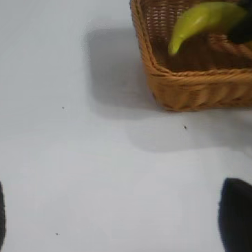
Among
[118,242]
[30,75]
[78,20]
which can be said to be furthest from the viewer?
[78,20]

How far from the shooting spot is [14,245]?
12.81 inches

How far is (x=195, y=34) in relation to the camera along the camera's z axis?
1.449 ft

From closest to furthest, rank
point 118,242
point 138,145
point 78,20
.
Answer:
point 118,242 → point 138,145 → point 78,20

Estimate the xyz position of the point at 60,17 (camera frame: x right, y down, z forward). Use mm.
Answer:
(-101, -168, 552)

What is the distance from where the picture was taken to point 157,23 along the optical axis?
1.634 feet

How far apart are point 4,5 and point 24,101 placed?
0.219 m

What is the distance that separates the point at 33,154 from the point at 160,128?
14.7cm

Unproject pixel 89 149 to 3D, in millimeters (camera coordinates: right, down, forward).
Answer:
(-41, 27, 396)

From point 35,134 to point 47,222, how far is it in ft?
0.358

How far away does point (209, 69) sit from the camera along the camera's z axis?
0.475 metres

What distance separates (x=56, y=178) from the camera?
370 mm

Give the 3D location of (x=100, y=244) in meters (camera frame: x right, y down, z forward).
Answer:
(-0.024, 0.110, 0.331)

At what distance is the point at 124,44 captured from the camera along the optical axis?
52.1 cm

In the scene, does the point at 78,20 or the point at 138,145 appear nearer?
the point at 138,145

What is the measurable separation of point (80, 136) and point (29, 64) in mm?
143

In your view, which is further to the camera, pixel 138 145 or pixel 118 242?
pixel 138 145

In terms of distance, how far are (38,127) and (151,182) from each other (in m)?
0.145

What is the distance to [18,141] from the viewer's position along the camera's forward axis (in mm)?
397

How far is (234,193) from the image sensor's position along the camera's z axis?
112 mm

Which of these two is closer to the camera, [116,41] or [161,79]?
[161,79]

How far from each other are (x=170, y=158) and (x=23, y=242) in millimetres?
174

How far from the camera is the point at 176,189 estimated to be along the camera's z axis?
0.371m
